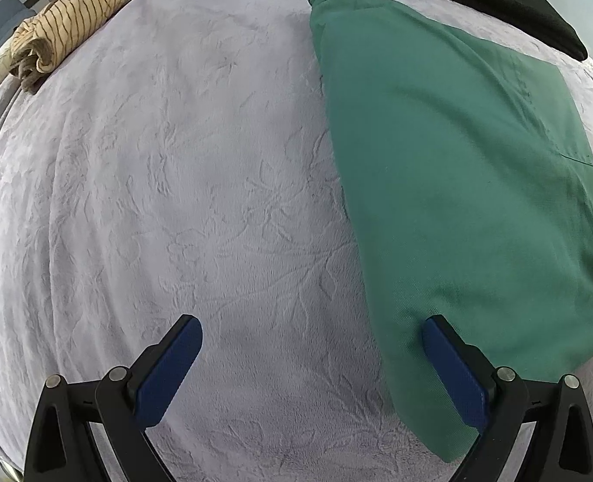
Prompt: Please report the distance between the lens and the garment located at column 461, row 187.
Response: 11.4 cm

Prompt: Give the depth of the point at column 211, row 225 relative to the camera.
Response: 17.1 cm

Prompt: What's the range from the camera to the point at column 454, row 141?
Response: 11.9 cm

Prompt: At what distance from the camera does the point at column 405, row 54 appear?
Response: 12.7 cm

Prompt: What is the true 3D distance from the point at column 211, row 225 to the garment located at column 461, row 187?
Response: 15.1 cm

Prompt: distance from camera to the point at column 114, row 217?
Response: 18.8 cm

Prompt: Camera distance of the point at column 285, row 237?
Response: 16.2 cm

